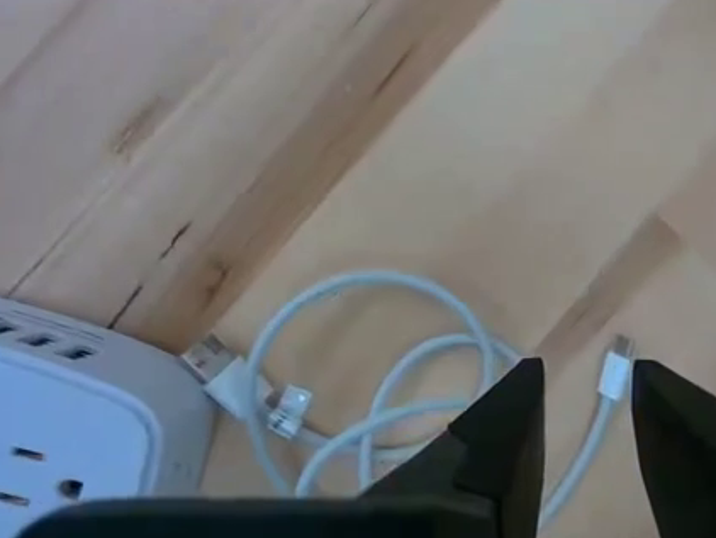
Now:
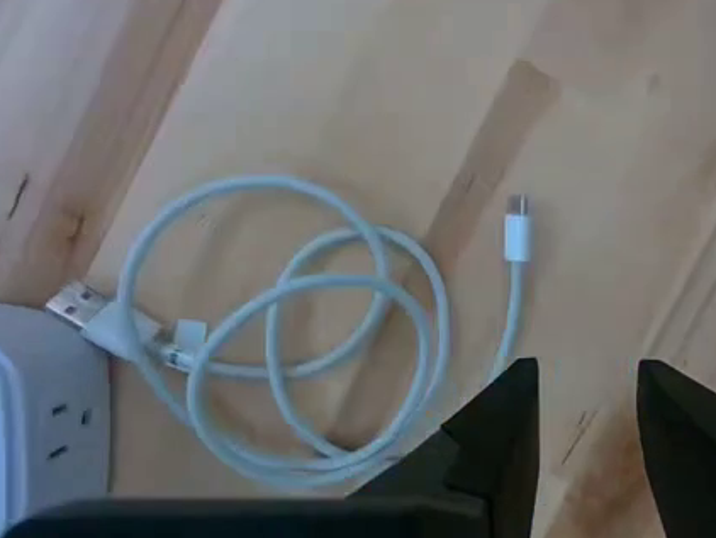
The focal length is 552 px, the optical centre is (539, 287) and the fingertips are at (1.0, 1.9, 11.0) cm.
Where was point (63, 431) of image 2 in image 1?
[176, 483]
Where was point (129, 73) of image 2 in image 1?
[304, 153]
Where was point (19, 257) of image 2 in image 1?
[158, 299]
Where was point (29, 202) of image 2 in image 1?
[183, 249]
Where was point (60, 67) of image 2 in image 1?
[244, 134]
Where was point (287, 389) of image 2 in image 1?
[372, 469]
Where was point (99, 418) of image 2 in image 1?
[195, 472]
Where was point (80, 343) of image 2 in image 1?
[202, 398]
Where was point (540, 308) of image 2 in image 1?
[619, 432]
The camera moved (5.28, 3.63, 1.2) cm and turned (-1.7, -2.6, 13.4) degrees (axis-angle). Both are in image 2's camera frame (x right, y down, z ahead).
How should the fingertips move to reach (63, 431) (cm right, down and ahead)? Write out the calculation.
In image 1: (176, 483)
Lens distortion: small
Corrected for the turn = (176, 483) rotated by (1.7, 2.6, -13.4) degrees = (265, 533)
Shift in x = 265 - 63 = 202 px
Pixels from centre = 265 - 539 = -274 px
Depth = (focal length × move right - pixels from centre × move ahead) / shift = (552 × 5.28 - (-274) × 1.2) / 202 = (2914.56 - (-328.8)) / 202 = 3243.36 / 202 = 16.1 cm
Right of the camera ≈ -14.1 cm
Down from the camera ≈ 4.3 cm
Offset = (right, down, depth) - fingertips = (-14.1, 4.3, 16.1) - (1.0, 1.9, 11.0) = (-15.1, 2.4, 5.1) cm
If I closed now, would that point be between the fingertips? no
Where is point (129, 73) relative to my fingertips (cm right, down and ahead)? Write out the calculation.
In image 1: (304, 153)
Lens distortion: small
Corrected for the turn = (304, 153) rotated by (1.7, 2.6, -13.4) degrees = (306, 193)
Shift in x = 306 - 129 = 177 px
Pixels from centre = 306 - 539 = -233 px
Depth = (focal length × move right - pixels from centre × move ahead) / shift = (552 × 5.28 - (-233) × 1.2) / 177 = (2914.56 - (-279.6)) / 177 = 3194.16 / 177 = 18.0 cm
Right of the camera ≈ -13.6 cm
Down from the camera ≈ -7.1 cm
Offset = (right, down, depth) - fingertips = (-13.6, -7.1, 18.0) - (1.0, 1.9, 11.0) = (-14.6, -9.0, 7.0) cm
If I closed now, would that point be between the fingertips? no
